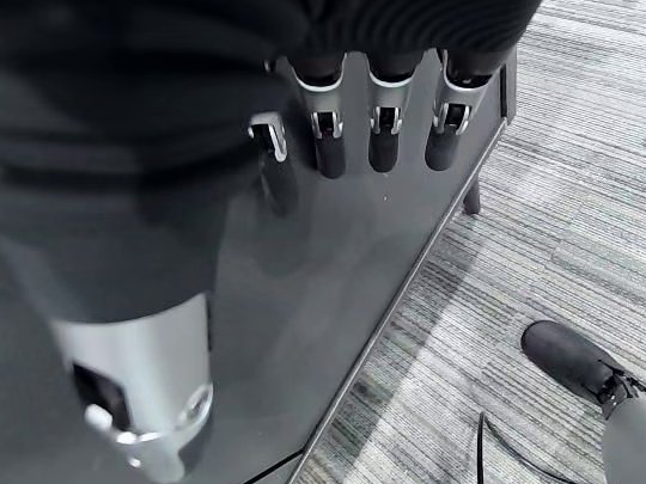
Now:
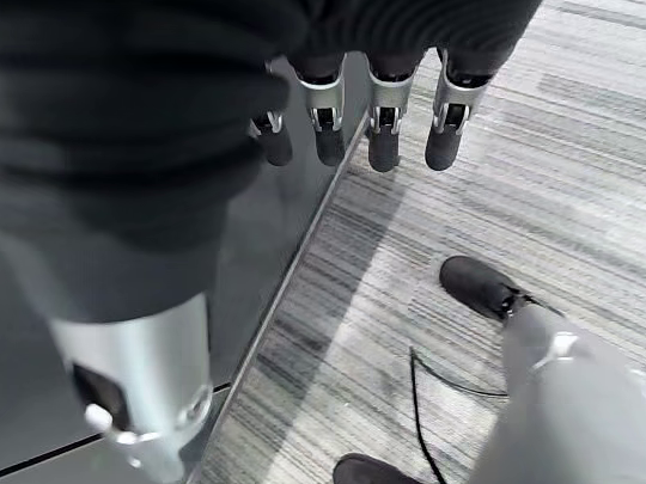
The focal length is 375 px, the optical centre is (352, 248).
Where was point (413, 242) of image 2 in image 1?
[492, 298]
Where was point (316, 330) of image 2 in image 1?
[376, 381]
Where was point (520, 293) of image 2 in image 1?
[624, 375]
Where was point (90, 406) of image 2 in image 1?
on the gripper
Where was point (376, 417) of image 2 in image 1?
out of view
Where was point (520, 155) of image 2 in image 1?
[622, 216]
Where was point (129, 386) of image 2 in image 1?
on the gripper
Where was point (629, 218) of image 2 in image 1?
out of view
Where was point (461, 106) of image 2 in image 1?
on the gripper
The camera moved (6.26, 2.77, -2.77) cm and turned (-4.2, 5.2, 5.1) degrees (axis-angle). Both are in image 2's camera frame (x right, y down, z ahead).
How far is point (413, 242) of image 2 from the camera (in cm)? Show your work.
In image 1: (492, 298)
Lens distortion: small
Corrected for the turn = (492, 298) rotated by (4.2, -5.2, -5.1) degrees = (456, 259)
Disparity in x = 456 - 413 = 43 px
Pixels from centre = 456 - 352 = 104 px
Depth = (focal length × move right - pixels from centre × move ahead) / disparity = (375 × 6.26 - 104 × (-2.77)) / 43 = (2347.5 - (-288.08)) / 43 = 2635.58 / 43 = 61.3 cm
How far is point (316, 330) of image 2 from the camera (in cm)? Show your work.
In image 1: (376, 381)
Lens distortion: small
Corrected for the turn = (376, 381) rotated by (4.2, -5.2, -5.1) degrees = (352, 349)
Disparity in x = 352 - 316 = 36 px
Pixels from centre = 352 - 352 = 0 px
Depth = (focal length × move right - pixels from centre × move ahead) / disparity = (375 × 6.26 - 0 × (-2.77)) / 36 = (2347.5 - 0) / 36 = 2347.5 / 36 = 65.2 cm
